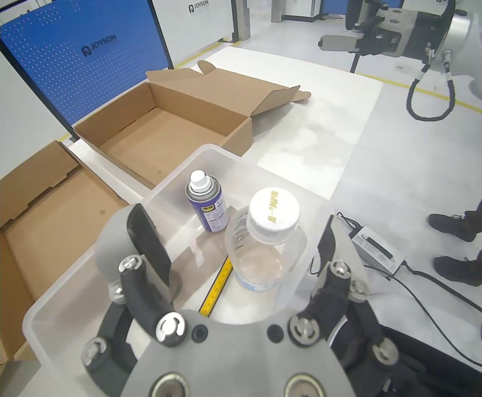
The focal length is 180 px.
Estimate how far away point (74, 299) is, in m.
0.196
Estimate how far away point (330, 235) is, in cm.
10.6
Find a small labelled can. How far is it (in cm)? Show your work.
Pixel: (203, 189)
Opposite edges: (194, 208), (222, 194)
Size in the image = sqrt((222 - 194)**2 + (208 - 194)**2) = 31 px
Real size ~ 3.8 cm
Depth = focal length * real size / size in the image = 180 * 3.8 / 31 = 22.1 cm
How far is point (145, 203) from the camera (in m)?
0.212
